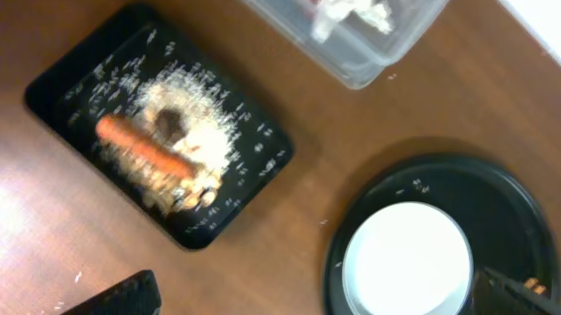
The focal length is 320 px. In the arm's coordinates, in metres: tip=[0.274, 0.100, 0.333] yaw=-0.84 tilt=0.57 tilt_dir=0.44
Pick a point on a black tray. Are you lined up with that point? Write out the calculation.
Black tray: at (135, 43)
Where the gripper would land: (271, 218)
Error right in the image ≈ -0.181 m
Error up in the image ≈ 0.225 m
Image right, in the arm's axes = (cos(yaw), sin(yaw)) = (cos(-0.84), sin(-0.84)) = (0.667, -0.745)
Image up, in the arm's axes = (-sin(yaw), cos(yaw)) = (0.745, 0.667)
Move = error right × image right + error up × image up = -0.181 × (0.667, -0.745) + 0.225 × (0.745, 0.667) = (0.047, 0.285) m
New position = tip + move = (0.274, 0.100) + (0.047, 0.285) = (0.321, 0.385) m
Length of the move = √(0.047² + 0.285²) = 0.289 m
Lined up (within 0.02 m)? 0.289 ≥ 0.02, so no
